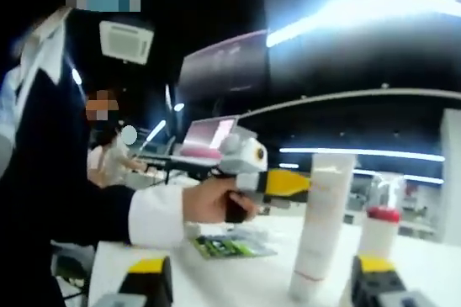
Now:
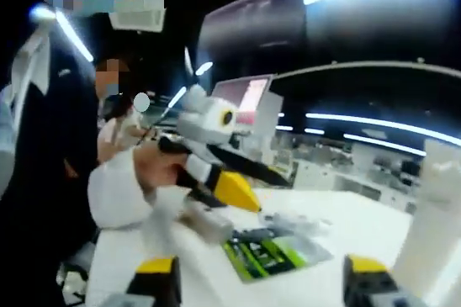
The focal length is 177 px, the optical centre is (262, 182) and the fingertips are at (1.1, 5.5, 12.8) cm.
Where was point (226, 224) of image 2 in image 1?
[194, 226]
